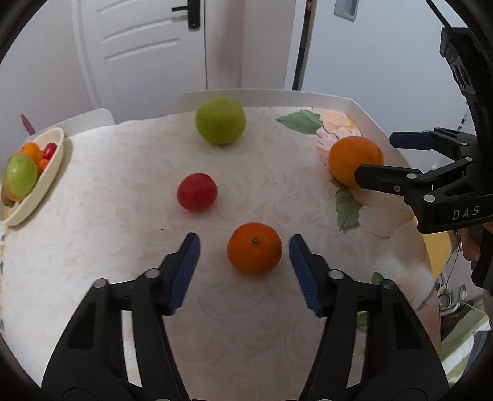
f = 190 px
**With the camera at the origin and axes x right, y up, z backward, what are the coordinates of the tangerine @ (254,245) in meters?**
(0.005, -0.034, -0.108)

**With axes x right, y up, z backward, give the vector in meters that goes from the camera to the green apple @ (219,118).**
(-0.025, 0.069, -0.177)

